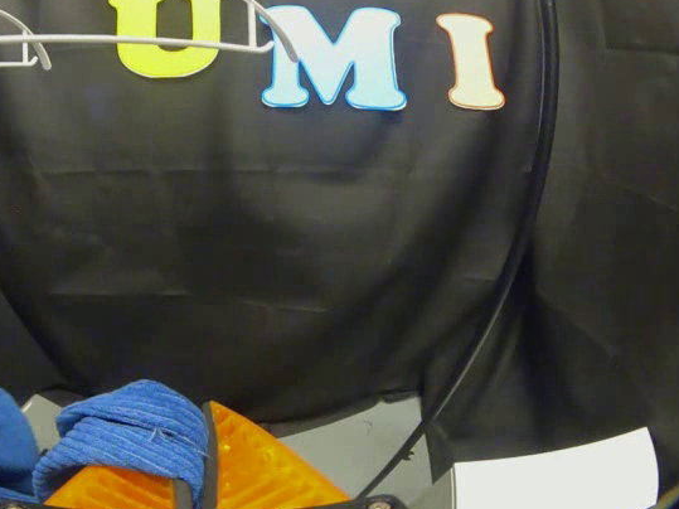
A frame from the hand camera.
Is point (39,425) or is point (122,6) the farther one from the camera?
point (39,425)
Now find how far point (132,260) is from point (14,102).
24.4 inches
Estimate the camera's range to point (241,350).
43.8 inches
